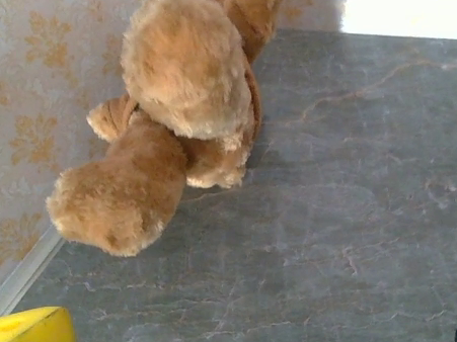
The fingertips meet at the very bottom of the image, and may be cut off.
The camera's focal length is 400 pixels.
- What move in the gripper's own frame would carry the fingertips to the brown teddy bear at <183, 125> (centimeters)? Digits only. Positive means right and up and forward.
= -4.0, +0.6, +13.1
